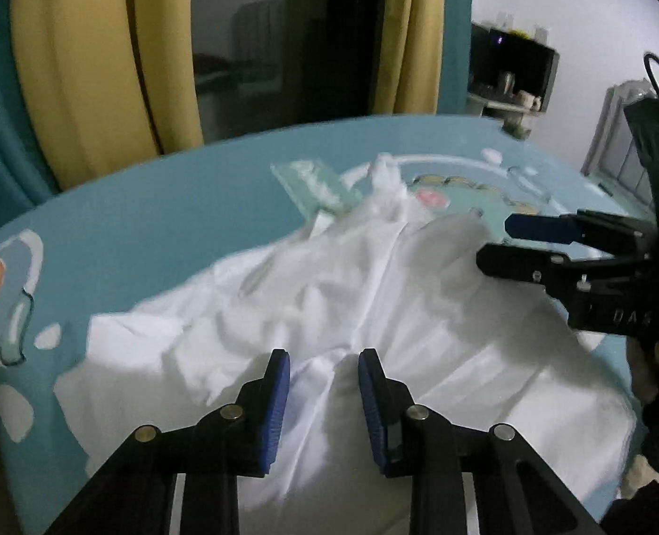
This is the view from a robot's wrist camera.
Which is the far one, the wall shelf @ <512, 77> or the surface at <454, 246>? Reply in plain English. The wall shelf @ <512, 77> is more distant.
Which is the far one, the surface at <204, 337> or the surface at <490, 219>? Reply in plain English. The surface at <490, 219> is more distant.
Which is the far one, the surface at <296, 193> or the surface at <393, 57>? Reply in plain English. The surface at <393, 57> is more distant.
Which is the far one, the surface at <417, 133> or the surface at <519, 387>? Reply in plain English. The surface at <417, 133> is more distant.
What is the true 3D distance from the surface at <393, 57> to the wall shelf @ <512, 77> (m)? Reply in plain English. The distance is about 0.976m.
